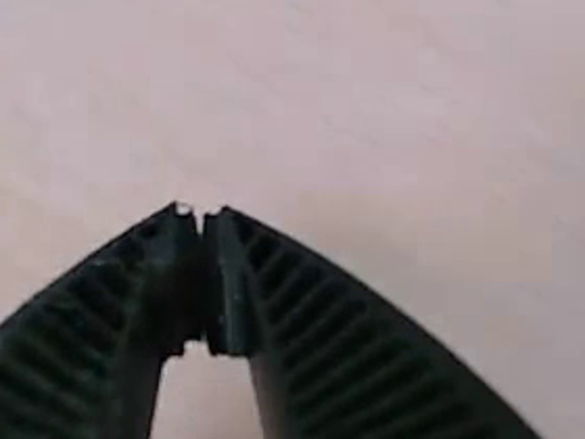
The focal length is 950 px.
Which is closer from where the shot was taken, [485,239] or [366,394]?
[366,394]

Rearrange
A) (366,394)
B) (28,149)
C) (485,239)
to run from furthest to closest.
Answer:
(485,239)
(28,149)
(366,394)

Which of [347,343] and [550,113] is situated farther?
[550,113]

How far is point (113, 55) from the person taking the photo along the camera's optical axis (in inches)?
6.47

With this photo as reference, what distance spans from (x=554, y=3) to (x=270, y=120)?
0.224 feet

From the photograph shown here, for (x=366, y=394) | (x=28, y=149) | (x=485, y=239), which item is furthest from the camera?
(x=485, y=239)

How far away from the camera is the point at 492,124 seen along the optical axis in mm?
186

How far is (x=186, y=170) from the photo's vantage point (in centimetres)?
16.6

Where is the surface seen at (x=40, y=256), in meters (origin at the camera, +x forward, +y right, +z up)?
(0.157, -0.041, -0.006)

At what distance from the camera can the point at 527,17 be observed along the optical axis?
0.192 meters

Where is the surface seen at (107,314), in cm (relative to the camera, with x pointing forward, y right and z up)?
(10.9, -2.1, -1.1)

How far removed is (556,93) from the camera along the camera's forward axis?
192mm

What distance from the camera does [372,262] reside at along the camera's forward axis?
6.88 inches

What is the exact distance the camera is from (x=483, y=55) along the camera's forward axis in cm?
18.8

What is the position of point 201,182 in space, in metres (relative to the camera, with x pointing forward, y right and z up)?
(0.167, -0.016, 0.006)

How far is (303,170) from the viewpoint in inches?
6.80

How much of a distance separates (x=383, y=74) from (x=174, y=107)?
0.042 m

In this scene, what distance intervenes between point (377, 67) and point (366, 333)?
0.085 metres

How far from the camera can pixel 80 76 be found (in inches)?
6.38

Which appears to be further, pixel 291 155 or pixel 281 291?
pixel 291 155

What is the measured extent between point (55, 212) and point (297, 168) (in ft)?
0.143

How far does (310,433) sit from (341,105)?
9.3 cm
